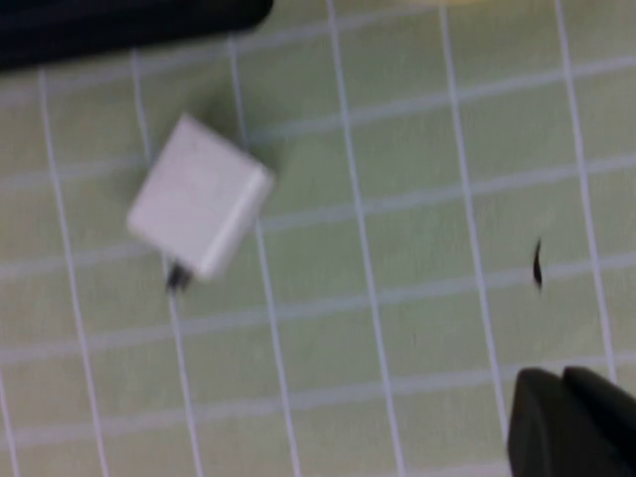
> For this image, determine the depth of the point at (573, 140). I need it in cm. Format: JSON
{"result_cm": 27.9}
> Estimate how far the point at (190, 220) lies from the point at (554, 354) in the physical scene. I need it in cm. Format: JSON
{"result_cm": 17.8}
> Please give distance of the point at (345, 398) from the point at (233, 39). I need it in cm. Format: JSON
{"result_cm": 18.6}
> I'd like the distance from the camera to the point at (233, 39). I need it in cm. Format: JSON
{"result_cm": 30.1}
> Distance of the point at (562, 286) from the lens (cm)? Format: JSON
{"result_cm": 28.0}
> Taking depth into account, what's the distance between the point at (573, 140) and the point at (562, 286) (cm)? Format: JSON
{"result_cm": 6.7}
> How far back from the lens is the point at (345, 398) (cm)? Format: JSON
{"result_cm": 29.4}
